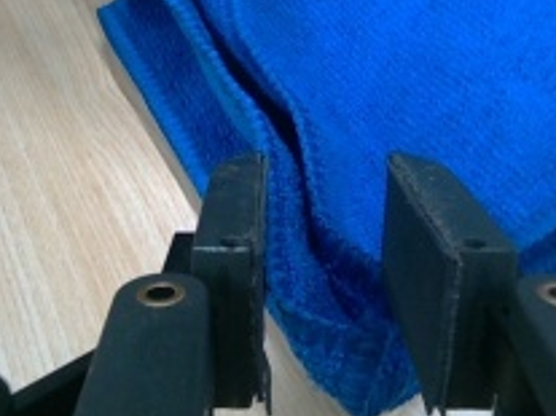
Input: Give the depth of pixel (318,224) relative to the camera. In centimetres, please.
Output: 10.8 cm
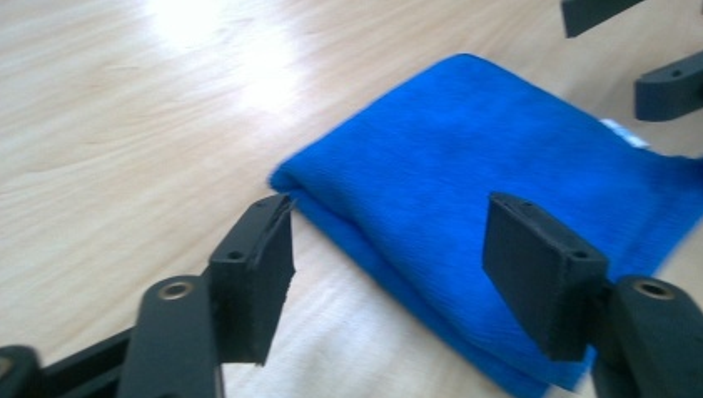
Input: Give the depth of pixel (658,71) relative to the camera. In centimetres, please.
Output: 13.9 cm
